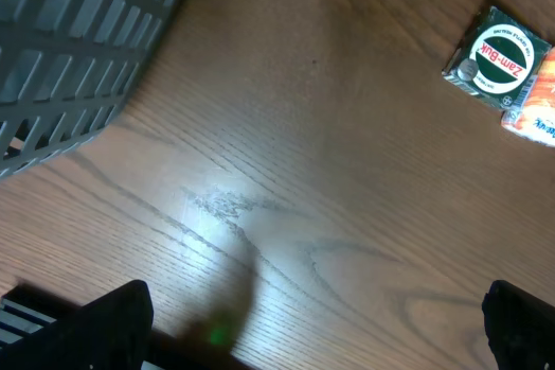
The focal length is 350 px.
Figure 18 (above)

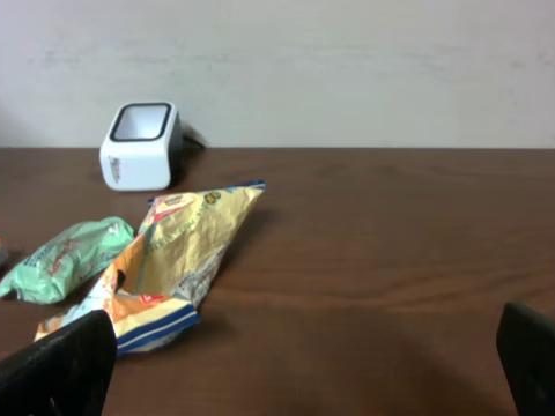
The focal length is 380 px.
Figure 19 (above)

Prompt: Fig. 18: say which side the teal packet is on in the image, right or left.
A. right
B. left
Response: A

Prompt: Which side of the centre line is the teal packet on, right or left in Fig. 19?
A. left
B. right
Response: A

